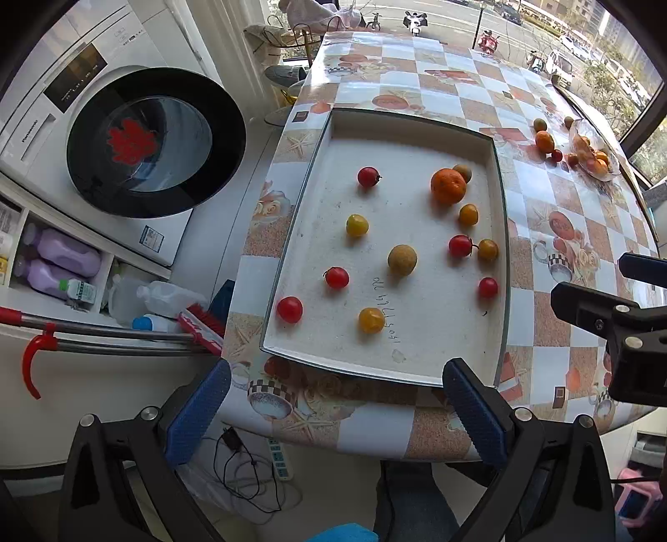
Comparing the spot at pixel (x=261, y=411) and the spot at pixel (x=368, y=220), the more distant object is the spot at pixel (x=368, y=220).
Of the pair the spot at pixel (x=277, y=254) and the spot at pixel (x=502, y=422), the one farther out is the spot at pixel (x=277, y=254).
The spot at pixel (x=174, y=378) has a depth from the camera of 541 mm.
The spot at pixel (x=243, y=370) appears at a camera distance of 235 mm.
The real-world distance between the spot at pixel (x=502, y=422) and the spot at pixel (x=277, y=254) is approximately 245 mm.
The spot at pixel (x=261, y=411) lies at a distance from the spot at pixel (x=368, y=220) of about 222 mm.
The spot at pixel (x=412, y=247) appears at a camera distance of 246 mm.
